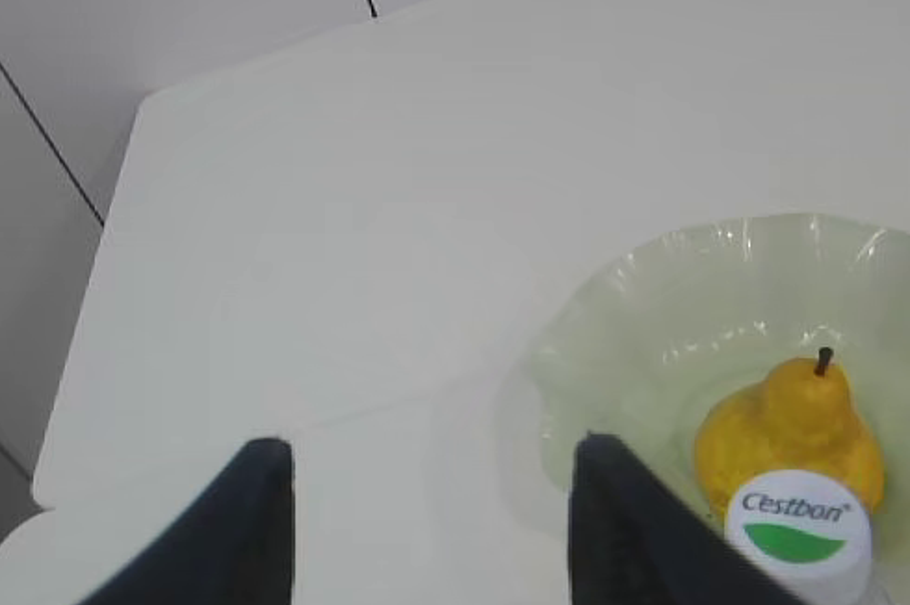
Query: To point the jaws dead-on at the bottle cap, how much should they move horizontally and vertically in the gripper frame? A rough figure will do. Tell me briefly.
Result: Jog 87 millimeters to the right and 62 millimeters down.
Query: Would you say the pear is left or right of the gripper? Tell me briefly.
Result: Hmm, right.
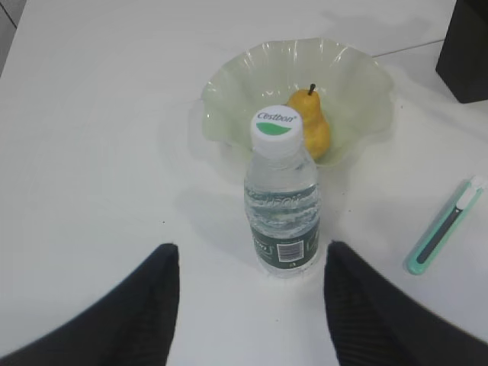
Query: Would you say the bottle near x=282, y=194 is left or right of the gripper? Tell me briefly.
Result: Hmm, right.
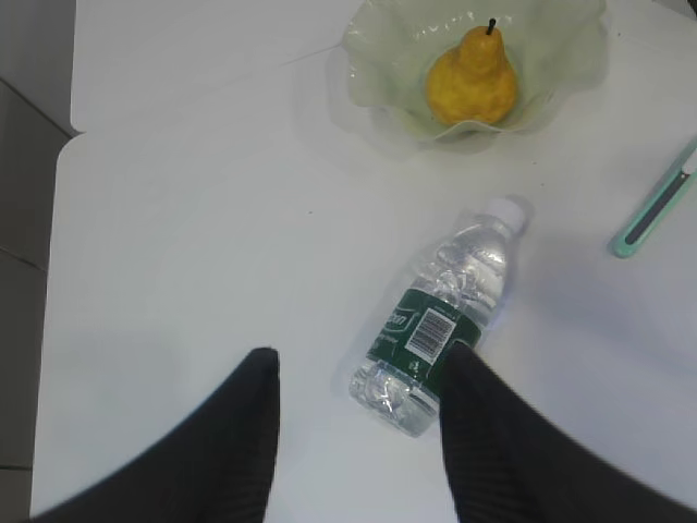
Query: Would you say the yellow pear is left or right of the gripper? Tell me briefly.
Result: Hmm, right.
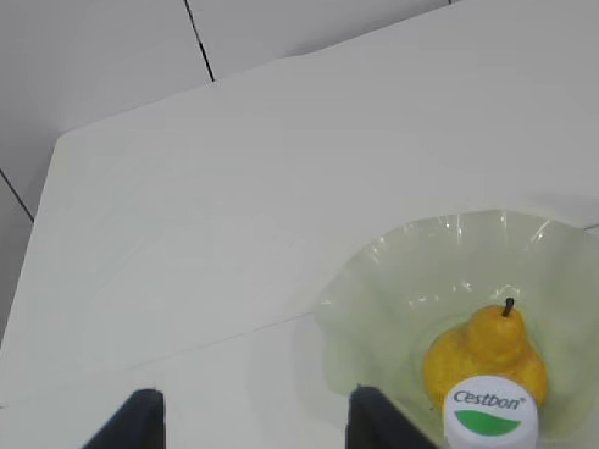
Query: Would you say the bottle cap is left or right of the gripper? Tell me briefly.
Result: Hmm, right.
